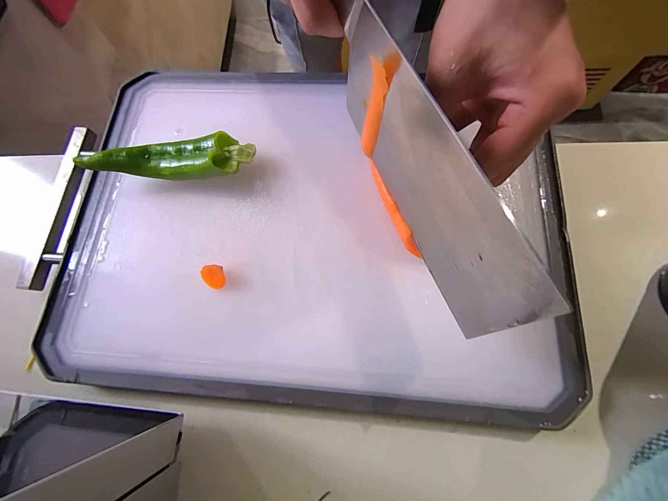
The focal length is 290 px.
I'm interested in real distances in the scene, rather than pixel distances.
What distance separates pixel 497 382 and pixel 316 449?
12.8cm

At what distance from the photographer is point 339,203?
22.6cm

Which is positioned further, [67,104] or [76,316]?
[67,104]

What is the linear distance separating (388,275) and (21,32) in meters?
0.694

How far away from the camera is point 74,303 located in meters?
0.220

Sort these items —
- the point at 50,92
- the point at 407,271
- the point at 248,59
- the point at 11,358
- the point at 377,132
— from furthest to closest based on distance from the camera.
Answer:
the point at 248,59 → the point at 11,358 → the point at 50,92 → the point at 407,271 → the point at 377,132

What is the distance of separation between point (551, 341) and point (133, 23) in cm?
111.0

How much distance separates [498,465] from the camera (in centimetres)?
19.4

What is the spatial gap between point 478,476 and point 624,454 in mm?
92

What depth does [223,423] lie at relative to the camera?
21.0 cm

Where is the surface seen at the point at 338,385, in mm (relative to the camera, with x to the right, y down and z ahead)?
(3, 88, 193)

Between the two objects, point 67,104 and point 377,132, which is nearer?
point 377,132

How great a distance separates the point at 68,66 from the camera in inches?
21.52

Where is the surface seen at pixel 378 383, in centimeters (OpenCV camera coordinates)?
(2.9, 8.7, 19.3)

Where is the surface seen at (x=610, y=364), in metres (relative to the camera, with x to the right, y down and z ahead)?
(0.192, 0.080, 0.205)

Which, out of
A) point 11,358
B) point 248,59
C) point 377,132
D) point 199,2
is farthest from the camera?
point 248,59

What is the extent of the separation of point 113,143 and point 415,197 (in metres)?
0.265

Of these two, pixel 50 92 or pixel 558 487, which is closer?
pixel 558 487

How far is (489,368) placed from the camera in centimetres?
19.3

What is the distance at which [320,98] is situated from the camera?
255 mm

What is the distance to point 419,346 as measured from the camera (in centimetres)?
19.8

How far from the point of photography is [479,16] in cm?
14.2

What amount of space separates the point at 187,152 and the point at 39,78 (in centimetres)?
51.0
